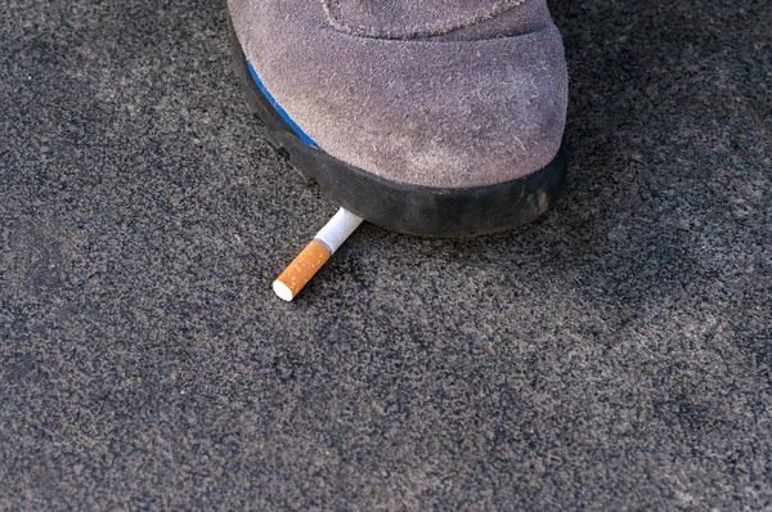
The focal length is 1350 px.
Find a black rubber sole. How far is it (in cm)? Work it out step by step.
Position in the image: (408, 197)
Opposite edges: (248, 107), (534, 218)
Apparent size = √((534 - 248)² + (218 - 107)²) = 307 px
Physical size ≈ 10.2 cm
Depth = focal length × physical size / apparent size = 1350 × 10.2 / 307 = 44.9 cm
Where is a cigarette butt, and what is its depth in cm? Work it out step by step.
Position in the image: (315, 254)
Opposite edges: (278, 295), (353, 214)
Apparent size = √((353 - 278)² + (295 - 214)²) = 110 px
Physical size ≈ 3.7 cm
Depth = focal length × physical size / apparent size = 1350 × 3.7 / 110 = 45.4 cm
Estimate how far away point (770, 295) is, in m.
0.460
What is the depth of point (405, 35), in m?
0.449
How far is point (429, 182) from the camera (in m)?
0.442
